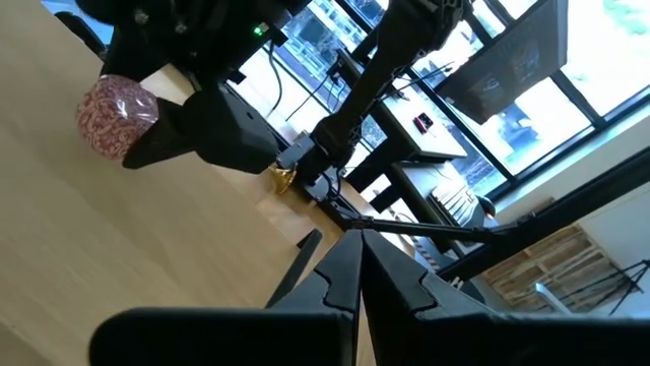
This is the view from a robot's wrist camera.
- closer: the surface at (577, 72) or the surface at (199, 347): surface at (199, 347)
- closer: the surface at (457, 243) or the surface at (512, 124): surface at (457, 243)
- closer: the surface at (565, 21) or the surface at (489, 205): surface at (565, 21)
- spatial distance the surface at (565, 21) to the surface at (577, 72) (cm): 254.2
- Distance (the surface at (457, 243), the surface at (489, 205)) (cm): 52.8
